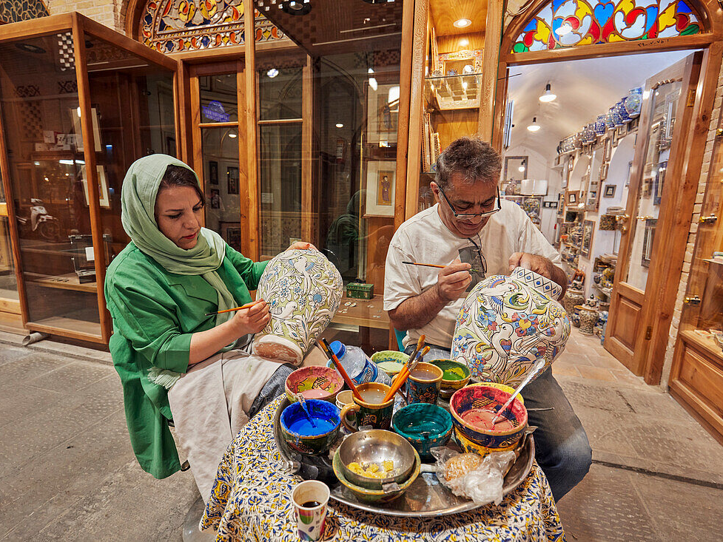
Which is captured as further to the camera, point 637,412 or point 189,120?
point 189,120

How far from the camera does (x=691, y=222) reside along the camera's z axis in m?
2.90

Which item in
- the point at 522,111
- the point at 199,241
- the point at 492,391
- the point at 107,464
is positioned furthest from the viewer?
the point at 522,111

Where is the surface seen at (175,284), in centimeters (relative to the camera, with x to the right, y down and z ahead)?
(-75, 5, 144)

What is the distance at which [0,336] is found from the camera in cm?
370

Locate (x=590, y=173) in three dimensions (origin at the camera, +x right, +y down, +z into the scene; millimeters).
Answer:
(3532, -1513, 5724)

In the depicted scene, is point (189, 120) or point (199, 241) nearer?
point (199, 241)

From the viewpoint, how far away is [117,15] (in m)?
3.40

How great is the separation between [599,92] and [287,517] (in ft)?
22.9

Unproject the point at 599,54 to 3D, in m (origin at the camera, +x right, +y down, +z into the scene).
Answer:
(1.73, -1.58, 2.69)

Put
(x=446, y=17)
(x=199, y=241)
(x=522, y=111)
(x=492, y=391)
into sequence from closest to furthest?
(x=492, y=391) → (x=199, y=241) → (x=446, y=17) → (x=522, y=111)

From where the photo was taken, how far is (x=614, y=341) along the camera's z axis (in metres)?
3.86

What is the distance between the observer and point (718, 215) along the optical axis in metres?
2.64

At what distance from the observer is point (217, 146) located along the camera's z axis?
3.60 meters

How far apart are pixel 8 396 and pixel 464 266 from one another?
11.2 feet

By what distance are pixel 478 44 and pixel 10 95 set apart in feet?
13.5

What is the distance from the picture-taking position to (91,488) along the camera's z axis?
1855mm

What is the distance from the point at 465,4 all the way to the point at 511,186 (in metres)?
8.68

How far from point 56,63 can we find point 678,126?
5.22 meters

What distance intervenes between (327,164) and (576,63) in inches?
168

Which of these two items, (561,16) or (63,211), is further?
(63,211)

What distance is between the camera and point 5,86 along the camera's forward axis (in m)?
3.22

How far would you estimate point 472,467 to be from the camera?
2.63 feet
